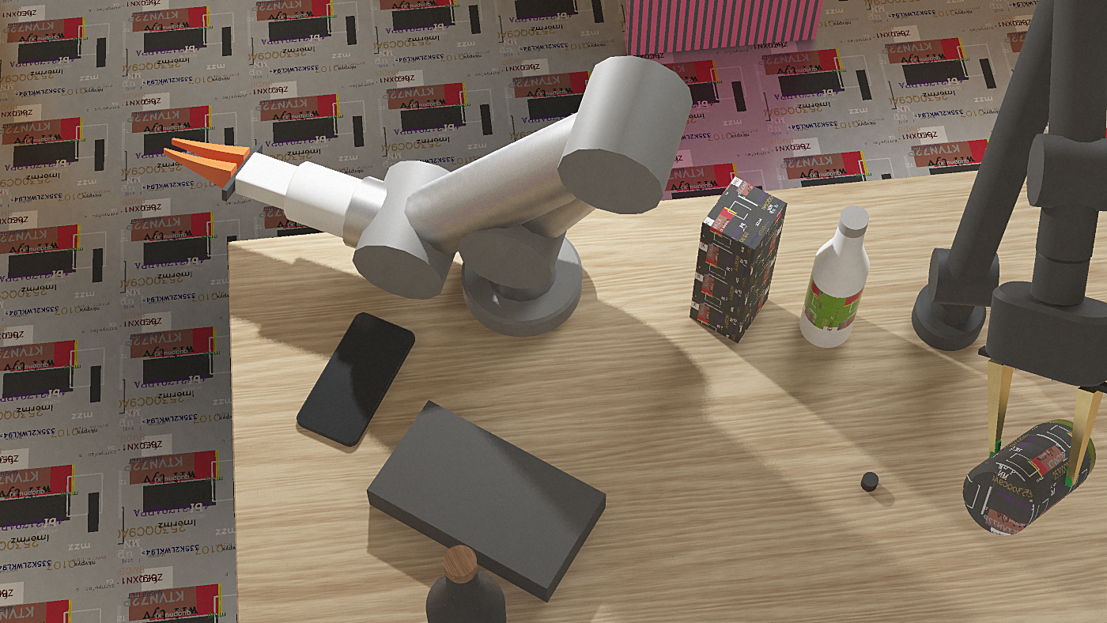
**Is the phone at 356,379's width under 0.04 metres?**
No

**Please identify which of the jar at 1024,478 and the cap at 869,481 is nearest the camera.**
jar

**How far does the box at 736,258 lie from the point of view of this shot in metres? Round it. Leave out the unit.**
1.9

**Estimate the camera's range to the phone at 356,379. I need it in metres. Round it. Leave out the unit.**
2.0

